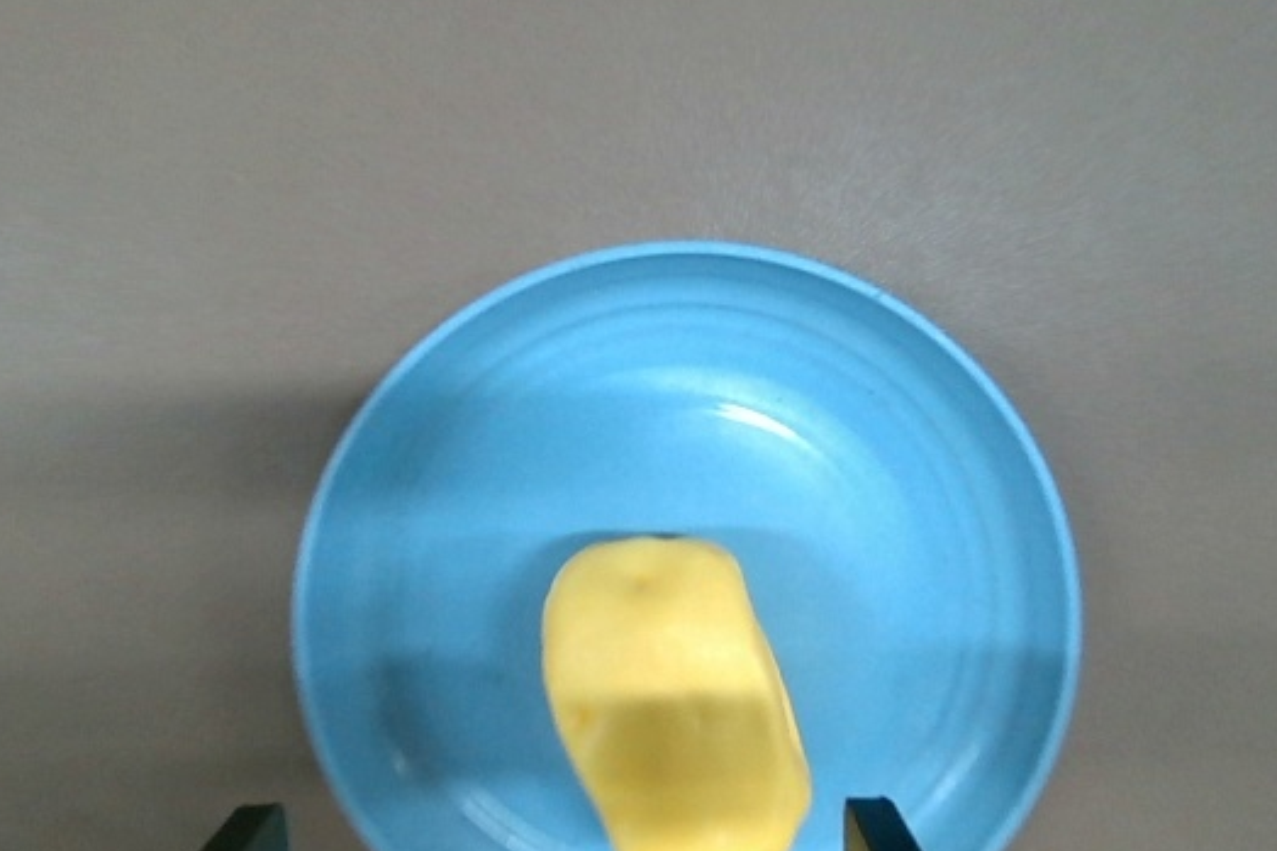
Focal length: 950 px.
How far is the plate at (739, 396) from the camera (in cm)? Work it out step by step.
True span: about 20.1 cm
Edges: (363, 835), (1008, 401)
Apparent span = sqrt((1008 - 363)^2 + (835 - 401)^2) = 777 px
Distance from the camera = focal length * true span / apparent span = 950 * 20.1 / 777 = 24.6 cm
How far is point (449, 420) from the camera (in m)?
0.246
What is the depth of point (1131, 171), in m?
0.241
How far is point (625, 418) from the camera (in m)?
0.250
